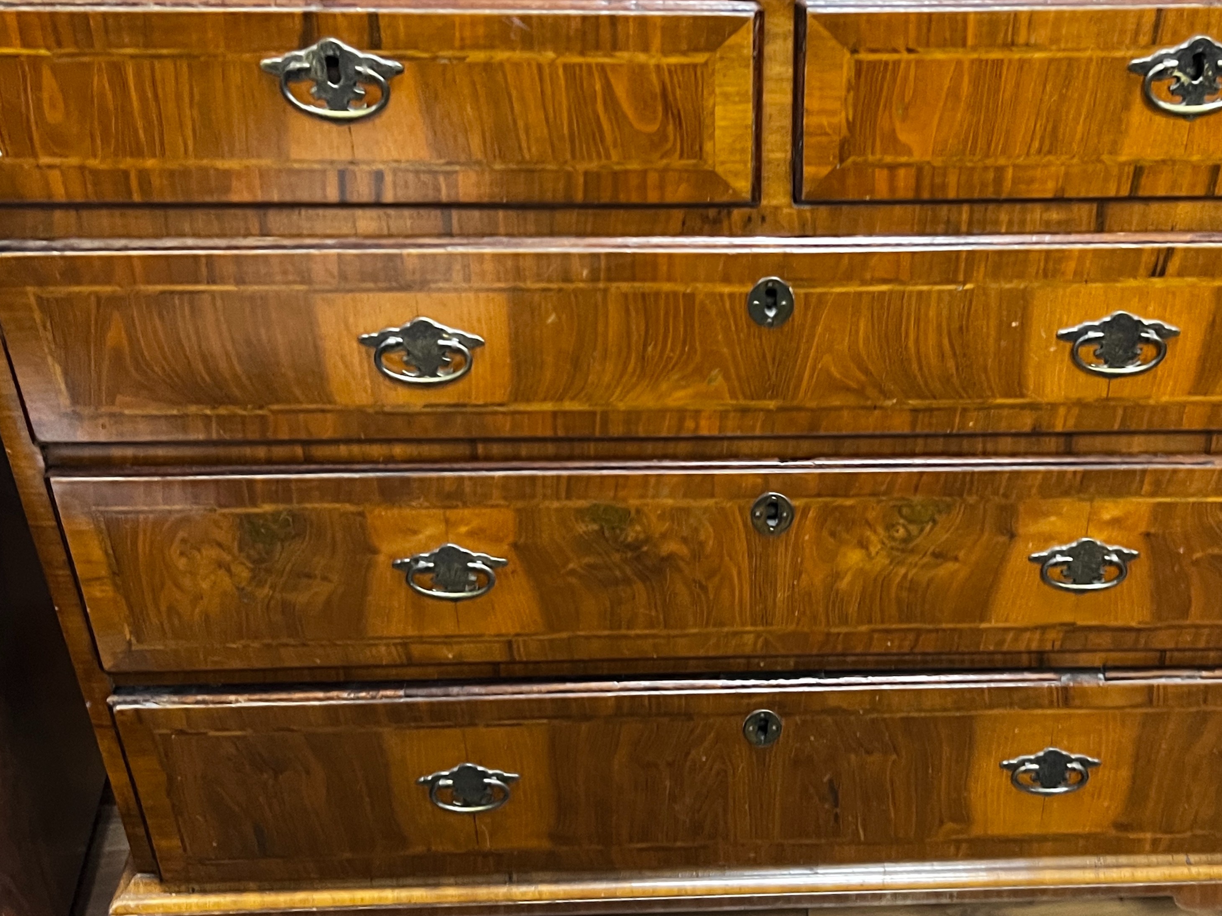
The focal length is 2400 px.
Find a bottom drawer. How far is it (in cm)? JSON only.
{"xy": [743, 773], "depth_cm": 171.8}
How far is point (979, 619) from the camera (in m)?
1.649
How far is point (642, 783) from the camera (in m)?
1.718
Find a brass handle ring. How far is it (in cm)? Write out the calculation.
Position in the image: (334, 79)
Opposite edges: (262, 67), (388, 86)
Apparent span = sqrt((388 - 262)^2 + (86 - 67)^2) = 127 px
Physical span: about 7.5 cm
Distance = focal length * physical span / apparent span = 2400 * 7.5 / 127 = 141.7 cm
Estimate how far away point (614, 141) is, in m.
1.443
